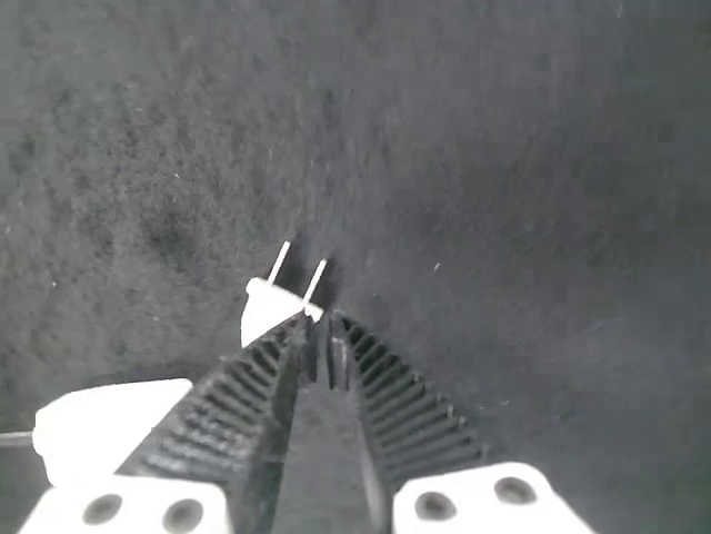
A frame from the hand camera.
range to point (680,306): 14.3 centimetres
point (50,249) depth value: 16.6 centimetres
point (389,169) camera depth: 14.8 centimetres
